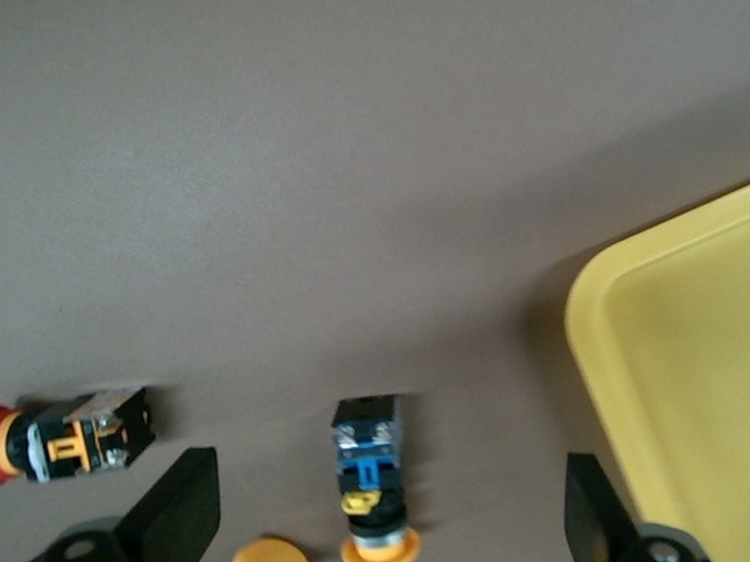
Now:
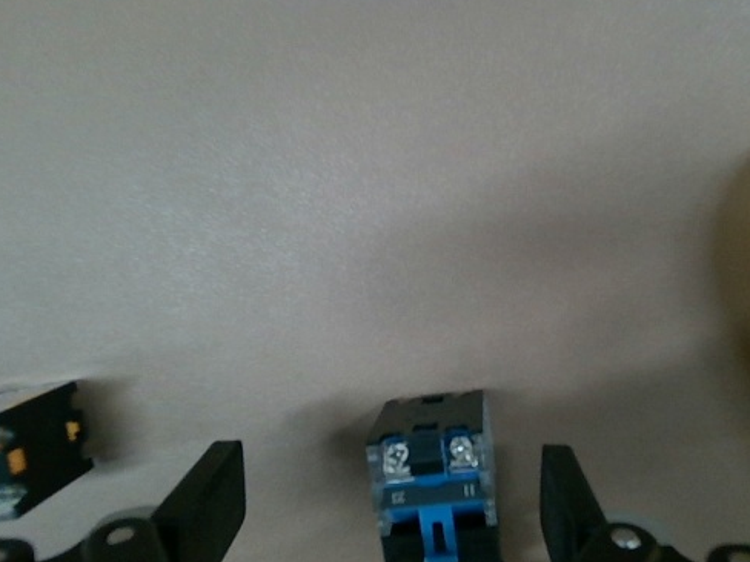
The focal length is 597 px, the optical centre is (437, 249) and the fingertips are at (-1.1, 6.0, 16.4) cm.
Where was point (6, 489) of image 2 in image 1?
[120, 452]
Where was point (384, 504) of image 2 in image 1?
[340, 458]
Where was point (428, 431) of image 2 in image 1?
[364, 419]
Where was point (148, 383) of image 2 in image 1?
[190, 387]
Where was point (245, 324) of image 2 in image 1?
[254, 354]
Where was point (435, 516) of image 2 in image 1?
[367, 464]
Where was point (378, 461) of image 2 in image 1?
[337, 435]
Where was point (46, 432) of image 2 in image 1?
[135, 418]
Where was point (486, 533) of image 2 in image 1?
[393, 472]
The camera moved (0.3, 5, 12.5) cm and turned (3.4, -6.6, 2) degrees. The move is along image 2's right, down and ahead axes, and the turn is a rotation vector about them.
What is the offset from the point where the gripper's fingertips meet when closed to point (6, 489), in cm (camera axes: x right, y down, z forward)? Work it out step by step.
Match in image 1: (120, 452)
Lens distortion: small
Without the rotation = (120, 452) rotated by (-3.4, 6.6, -2) degrees = (205, 490)
Shift in x = 205 - 6 = 199 px
Pixels from centre = 205 - 437 = -232 px
Depth = (focal length · move right - pixels from centre · move ahead) / shift = (597 · 0.3 - (-232) · 12.5) / 199 = (179.1 - (-2900)) / 199 = 3079.1 / 199 = 15.5 cm
Right of the camera = (x - centre x) · depth / focal length = (6 - 437) · 15.5 / 597 = -11.2 cm
Down from the camera = (y - centre y) · depth / focal length = (489 - 249) · 15.5 / 597 = 6.2 cm
Offset = (right, down, depth) - fingertips = (-11.2, 6.2, 15.5) - (-1.1, 6.0, 16.4) = (-10.1, 0.2, -0.9) cm
Between the fingers? no
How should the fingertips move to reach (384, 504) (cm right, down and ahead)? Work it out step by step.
Match in image 1: (340, 458)
Lens distortion: small
Without the rotation = (340, 458) rotated by (-3.4, 6.6, -2) degrees = (416, 498)
Shift in x = 416 - 384 = 32 px
Pixels from centre = 416 - 437 = -21 px
Depth = (focal length · move right - pixels from centre · move ahead) / shift = (597 · 0.3 - (-21) · 12.5) / 32 = (179.1 - (-262.5)) / 32 = 441.6 / 32 = 13.8 cm
Right of the camera = (x - centre x) · depth / focal length = (384 - 437) · 13.8 / 597 = -1.2 cm
Down from the camera = (y - centre y) · depth / focal length = (504 - 249) · 13.8 / 597 = 5.9 cm
Offset = (right, down, depth) - fingertips = (-1.2, 5.9, 13.8) - (-1.1, 6.0, 16.4) = (-0.1, -0.1, -2.6) cm
Between the fingers? maybe
